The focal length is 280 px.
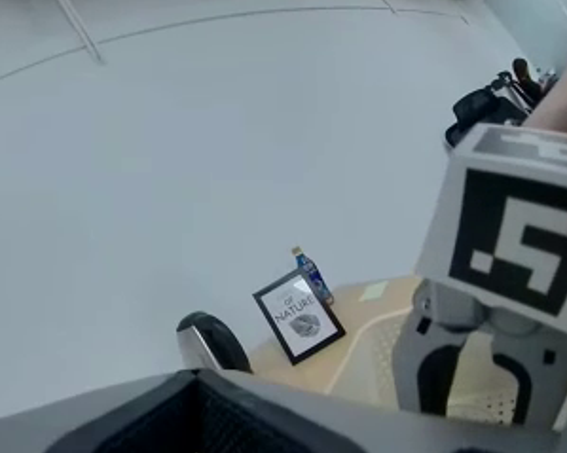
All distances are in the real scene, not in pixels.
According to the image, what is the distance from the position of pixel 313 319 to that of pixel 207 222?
0.451m

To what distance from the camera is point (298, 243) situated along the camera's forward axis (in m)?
1.071

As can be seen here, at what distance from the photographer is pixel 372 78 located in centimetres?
164.7

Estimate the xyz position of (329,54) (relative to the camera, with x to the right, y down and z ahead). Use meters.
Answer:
(0.297, -0.945, 1.523)

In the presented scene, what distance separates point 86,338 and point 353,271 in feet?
3.210

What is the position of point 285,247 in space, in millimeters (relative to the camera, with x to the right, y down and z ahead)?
(8, 74, 1039)

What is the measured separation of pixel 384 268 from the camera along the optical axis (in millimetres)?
1254

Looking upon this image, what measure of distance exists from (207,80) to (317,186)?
24.57 inches

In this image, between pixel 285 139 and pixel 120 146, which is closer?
pixel 120 146

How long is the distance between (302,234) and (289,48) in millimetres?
982

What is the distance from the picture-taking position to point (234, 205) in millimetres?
984

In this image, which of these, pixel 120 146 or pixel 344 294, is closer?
pixel 120 146

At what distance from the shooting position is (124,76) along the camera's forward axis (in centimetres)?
91.0

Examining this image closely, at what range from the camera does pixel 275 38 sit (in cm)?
136.3

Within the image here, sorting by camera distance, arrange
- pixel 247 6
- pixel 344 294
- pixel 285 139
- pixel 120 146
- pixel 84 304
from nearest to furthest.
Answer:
pixel 84 304 → pixel 120 146 → pixel 344 294 → pixel 285 139 → pixel 247 6

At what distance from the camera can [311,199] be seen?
1156 mm

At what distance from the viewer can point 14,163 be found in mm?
638

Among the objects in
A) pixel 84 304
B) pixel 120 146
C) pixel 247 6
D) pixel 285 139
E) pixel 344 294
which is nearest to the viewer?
pixel 84 304

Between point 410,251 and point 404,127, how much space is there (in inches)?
28.27

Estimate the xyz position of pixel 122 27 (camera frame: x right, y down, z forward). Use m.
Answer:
(-0.635, -0.896, 0.965)

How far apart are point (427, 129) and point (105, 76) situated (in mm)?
1791

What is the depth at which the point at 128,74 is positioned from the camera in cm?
92.0

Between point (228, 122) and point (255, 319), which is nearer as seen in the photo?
point (255, 319)
